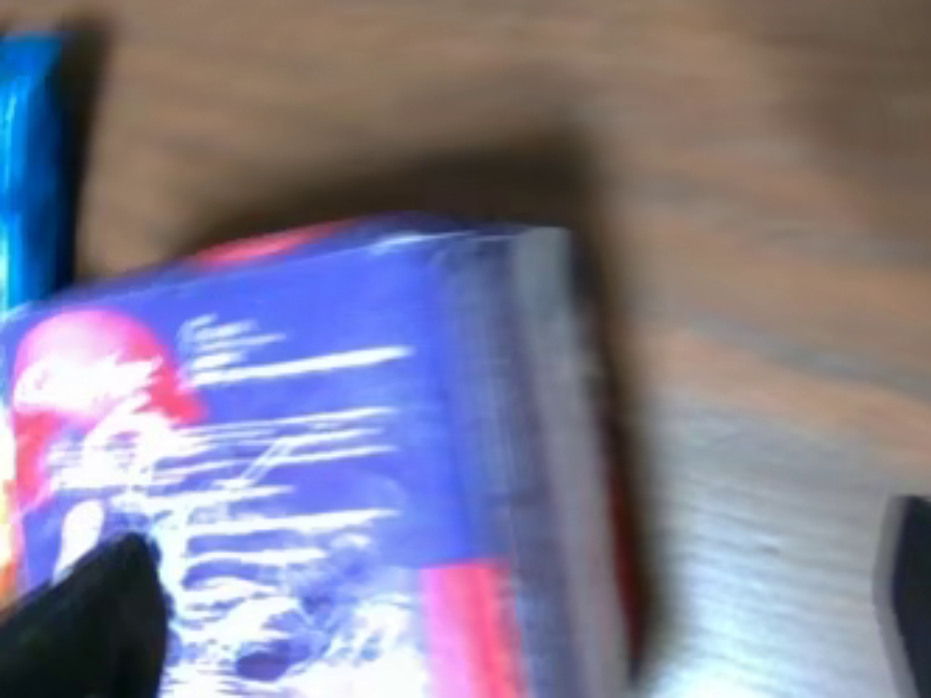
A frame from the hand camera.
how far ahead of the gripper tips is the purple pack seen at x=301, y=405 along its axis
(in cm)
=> 7.4
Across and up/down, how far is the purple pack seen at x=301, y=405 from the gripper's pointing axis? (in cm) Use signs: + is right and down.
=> -3.9, 2.5
